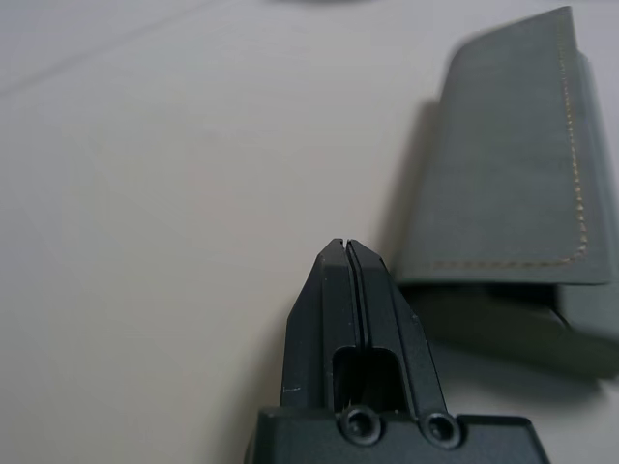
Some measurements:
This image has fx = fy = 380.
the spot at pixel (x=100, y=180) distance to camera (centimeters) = 20
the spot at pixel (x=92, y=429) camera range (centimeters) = 12
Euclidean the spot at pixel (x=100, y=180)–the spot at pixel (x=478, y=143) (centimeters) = 19
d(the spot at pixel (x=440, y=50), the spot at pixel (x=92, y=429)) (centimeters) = 27
